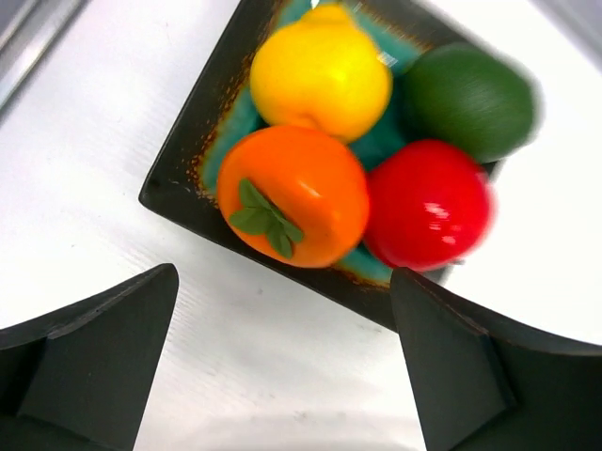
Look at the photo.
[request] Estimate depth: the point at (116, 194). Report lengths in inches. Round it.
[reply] About 10 inches from the camera.
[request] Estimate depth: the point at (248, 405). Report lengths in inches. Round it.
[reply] About 11 inches from the camera.
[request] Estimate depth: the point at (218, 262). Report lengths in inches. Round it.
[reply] About 10 inches from the camera.
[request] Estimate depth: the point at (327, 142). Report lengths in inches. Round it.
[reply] About 7 inches from the camera.
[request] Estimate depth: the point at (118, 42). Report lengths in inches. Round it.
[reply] About 10 inches from the camera.
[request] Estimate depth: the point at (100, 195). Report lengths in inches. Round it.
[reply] About 10 inches from the camera.
